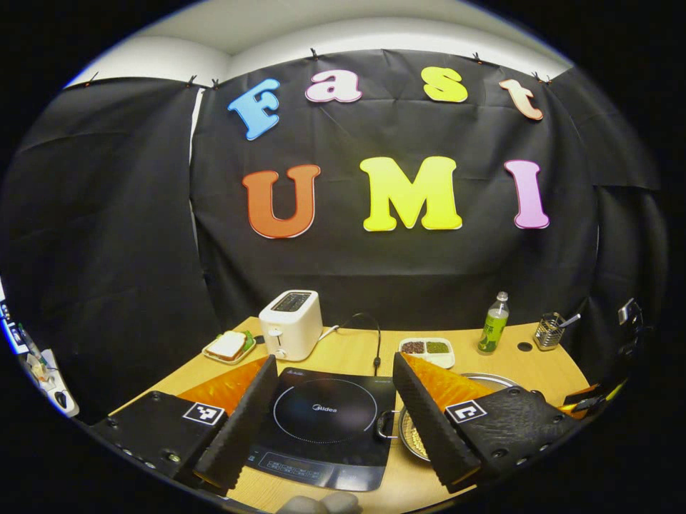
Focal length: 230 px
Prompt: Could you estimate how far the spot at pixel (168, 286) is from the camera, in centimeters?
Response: 69.3 centimeters

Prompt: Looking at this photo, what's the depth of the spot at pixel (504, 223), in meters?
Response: 0.638 meters

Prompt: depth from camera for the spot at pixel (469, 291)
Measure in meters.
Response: 0.709 meters

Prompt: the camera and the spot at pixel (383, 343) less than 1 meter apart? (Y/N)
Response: Y

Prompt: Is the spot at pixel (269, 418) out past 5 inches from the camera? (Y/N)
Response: Y

